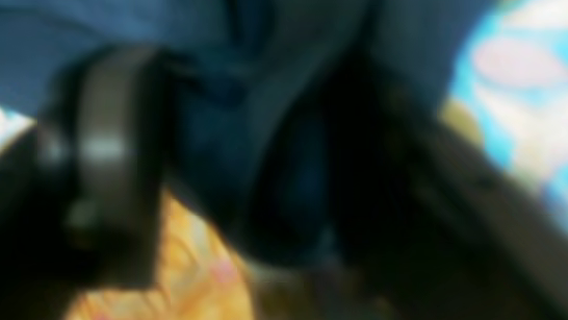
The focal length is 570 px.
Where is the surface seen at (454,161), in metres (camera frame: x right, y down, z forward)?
(0.024, 0.000, 0.084)

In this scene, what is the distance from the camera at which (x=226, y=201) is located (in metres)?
0.117

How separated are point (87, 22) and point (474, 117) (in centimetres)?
9.2

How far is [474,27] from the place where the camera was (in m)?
0.108

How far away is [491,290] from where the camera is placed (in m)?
0.070

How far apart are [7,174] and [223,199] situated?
4.6 cm

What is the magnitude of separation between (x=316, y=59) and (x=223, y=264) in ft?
0.197

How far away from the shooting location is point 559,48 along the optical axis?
0.355 ft

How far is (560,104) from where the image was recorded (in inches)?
4.29

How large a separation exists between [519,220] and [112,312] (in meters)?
0.120

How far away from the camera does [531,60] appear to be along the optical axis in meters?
0.110

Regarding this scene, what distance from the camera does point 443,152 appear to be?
8.5cm

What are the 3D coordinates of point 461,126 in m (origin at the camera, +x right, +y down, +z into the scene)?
(0.034, -0.007, 0.112)

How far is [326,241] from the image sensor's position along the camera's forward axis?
0.377 ft

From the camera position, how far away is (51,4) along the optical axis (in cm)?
14.1

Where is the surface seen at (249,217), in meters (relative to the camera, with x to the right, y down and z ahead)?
(-0.007, 0.011, 0.116)

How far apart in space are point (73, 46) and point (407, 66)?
0.275ft

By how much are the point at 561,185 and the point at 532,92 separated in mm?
18
